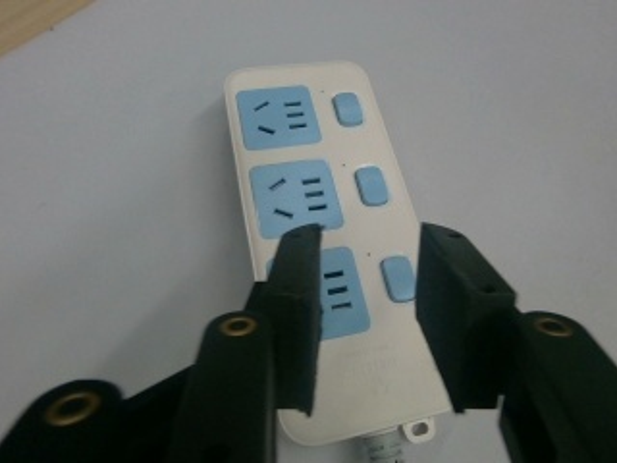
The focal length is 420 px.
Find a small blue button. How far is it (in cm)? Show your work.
Location: (398, 272)
Edge pixels: (393, 256), (405, 301)
Size in the image = sqrt((405 - 393)^2 + (301 - 256)^2) = 47 px
True size: about 1.8 cm
Distance from the camera = focal length * true size / size in the image = 420 * 1.8 / 47 = 16.1 cm
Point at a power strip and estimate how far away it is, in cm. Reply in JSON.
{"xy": [315, 161], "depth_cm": 18.1}
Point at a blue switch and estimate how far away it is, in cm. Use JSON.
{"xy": [373, 188], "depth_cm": 17.9}
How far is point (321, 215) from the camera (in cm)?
17.2
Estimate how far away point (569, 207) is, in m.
0.225
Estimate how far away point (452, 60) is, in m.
0.260
